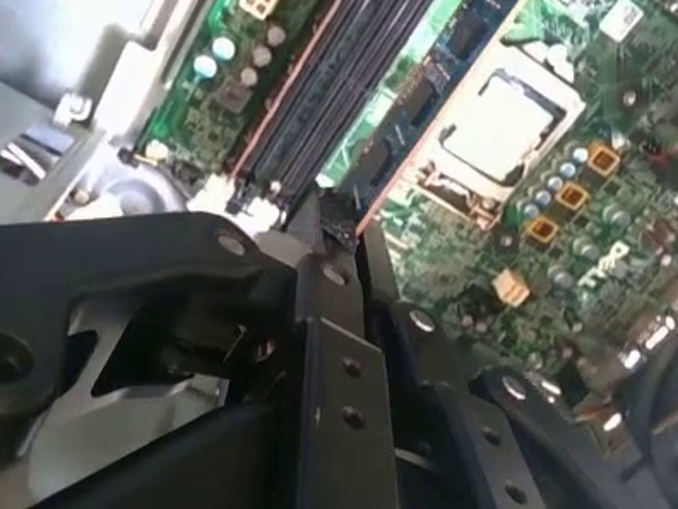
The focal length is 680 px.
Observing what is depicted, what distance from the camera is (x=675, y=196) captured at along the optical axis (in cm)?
29.4

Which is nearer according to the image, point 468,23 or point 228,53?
point 468,23

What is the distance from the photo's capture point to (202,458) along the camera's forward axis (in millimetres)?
74

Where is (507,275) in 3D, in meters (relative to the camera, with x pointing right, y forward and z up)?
(0.075, 0.305, -0.009)

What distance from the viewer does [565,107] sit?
10.50 inches

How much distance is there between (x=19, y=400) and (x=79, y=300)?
2.0 cm

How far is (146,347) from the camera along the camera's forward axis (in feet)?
0.34

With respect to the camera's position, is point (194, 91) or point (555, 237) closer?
point (194, 91)

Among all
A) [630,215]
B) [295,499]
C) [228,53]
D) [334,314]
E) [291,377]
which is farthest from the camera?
[630,215]

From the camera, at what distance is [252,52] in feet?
0.81

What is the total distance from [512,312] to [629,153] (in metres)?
0.09

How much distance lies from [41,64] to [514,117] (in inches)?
7.52

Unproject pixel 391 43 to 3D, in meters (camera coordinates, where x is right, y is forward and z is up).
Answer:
(0.019, 0.252, 0.078)

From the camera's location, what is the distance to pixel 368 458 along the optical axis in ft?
0.25

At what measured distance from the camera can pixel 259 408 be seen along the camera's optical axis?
8.7cm

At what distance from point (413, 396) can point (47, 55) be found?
9.25 inches

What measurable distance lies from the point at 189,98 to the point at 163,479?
0.22 metres

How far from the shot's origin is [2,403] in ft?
0.21

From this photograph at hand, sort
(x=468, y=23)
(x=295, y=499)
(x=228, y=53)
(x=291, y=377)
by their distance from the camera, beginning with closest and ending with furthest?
(x=295, y=499) < (x=291, y=377) < (x=468, y=23) < (x=228, y=53)

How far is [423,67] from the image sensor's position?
0.16 metres

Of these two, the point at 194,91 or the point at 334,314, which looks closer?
the point at 334,314

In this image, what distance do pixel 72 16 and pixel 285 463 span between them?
0.24m

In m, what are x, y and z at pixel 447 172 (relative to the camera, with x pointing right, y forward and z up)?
(0.044, 0.279, 0.033)
